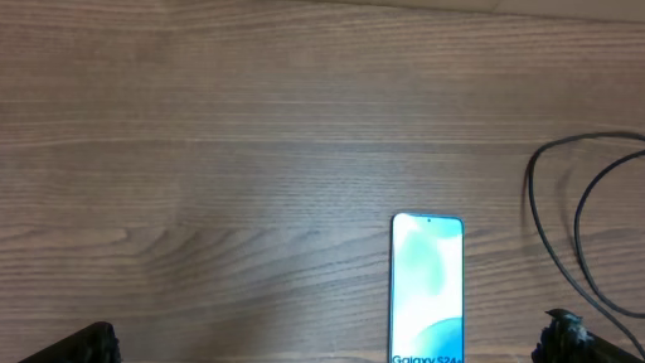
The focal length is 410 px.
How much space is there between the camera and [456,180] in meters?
0.45

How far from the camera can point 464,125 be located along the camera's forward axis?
46.0cm

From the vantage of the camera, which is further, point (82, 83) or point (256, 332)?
point (82, 83)

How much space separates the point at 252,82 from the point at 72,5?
0.666 feet

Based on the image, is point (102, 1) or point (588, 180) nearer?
point (102, 1)

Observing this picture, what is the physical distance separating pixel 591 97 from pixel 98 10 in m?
0.56

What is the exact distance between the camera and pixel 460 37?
1.581 feet

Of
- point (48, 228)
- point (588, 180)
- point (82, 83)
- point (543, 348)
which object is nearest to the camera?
point (543, 348)

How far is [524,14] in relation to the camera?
49.8 cm

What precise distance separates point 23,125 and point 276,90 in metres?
0.25

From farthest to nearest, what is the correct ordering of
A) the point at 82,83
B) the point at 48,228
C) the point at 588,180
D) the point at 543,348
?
the point at 588,180
the point at 82,83
the point at 48,228
the point at 543,348

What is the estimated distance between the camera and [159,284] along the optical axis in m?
0.38

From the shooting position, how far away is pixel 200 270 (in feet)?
1.28

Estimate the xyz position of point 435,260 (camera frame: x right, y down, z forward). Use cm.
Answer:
(11.5, 8.1, 41.6)

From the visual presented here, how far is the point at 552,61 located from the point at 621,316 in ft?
0.98

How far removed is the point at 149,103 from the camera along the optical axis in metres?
0.42

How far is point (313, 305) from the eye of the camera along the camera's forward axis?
0.40 meters

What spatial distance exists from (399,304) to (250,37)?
0.32 metres

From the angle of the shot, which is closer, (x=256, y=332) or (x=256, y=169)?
(x=256, y=332)

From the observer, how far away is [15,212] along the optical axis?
0.38 meters

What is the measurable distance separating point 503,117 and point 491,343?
246 mm

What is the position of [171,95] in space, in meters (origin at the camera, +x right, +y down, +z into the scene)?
(-0.155, -0.089, 0.423)

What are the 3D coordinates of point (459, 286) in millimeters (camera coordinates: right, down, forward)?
(139, 107, 413)
